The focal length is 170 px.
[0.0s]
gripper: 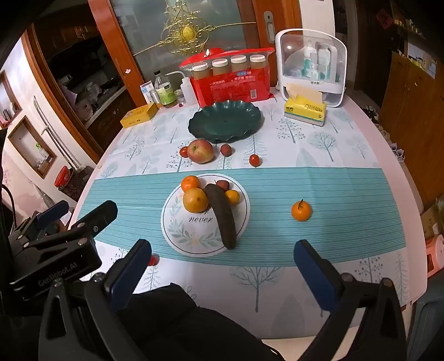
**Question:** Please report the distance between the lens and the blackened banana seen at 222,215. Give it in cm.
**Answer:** 31.1 centimeters, roughly.

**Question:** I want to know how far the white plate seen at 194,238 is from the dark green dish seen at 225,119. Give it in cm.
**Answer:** Roughly 40.7 centimeters in a straight line.

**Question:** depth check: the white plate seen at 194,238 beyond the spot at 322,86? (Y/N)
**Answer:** N

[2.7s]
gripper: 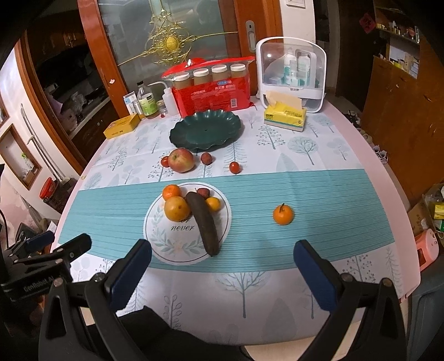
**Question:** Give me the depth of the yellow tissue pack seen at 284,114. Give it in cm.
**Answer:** It's roughly 48.2 centimeters from the lens.

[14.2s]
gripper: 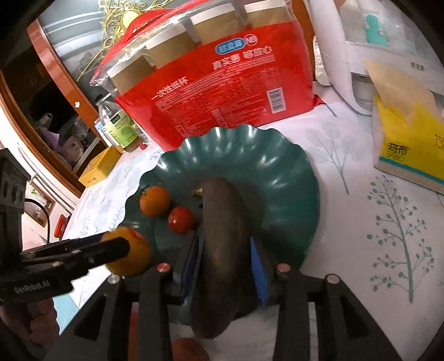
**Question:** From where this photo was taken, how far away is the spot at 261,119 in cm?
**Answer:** I'd estimate 23.6 centimeters.

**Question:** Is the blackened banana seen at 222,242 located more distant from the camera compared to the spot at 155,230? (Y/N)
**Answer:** N

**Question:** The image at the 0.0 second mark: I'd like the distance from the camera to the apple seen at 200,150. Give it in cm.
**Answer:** That's 41.2 centimeters.

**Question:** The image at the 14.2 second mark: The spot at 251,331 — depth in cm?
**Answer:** Looks like 9.9 centimeters.

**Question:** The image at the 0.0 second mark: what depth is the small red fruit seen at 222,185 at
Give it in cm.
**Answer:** 37.0 centimeters.

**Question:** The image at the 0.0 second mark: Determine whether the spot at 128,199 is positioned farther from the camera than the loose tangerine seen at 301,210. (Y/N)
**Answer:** Y

